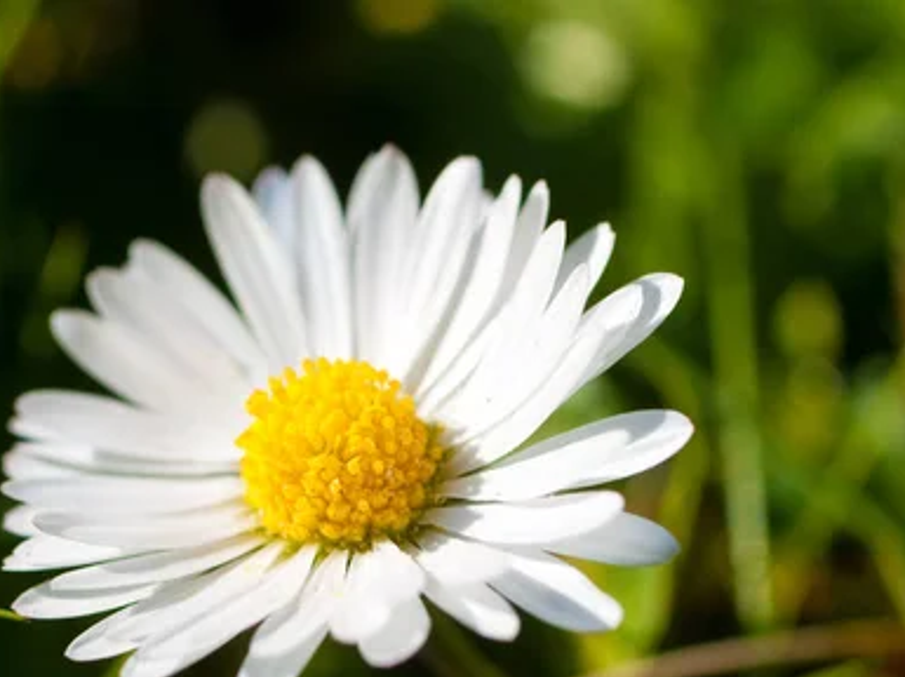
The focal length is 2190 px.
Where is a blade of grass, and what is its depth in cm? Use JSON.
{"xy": [739, 391], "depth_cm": 10.1}
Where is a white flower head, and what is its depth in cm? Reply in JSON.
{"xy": [339, 431], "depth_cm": 8.1}
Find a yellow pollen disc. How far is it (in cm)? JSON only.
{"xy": [337, 454], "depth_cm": 8.1}
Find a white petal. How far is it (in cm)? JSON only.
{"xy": [125, 492], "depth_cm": 8.3}
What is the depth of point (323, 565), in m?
0.078
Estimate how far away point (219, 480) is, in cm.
8.4
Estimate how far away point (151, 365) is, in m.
0.087
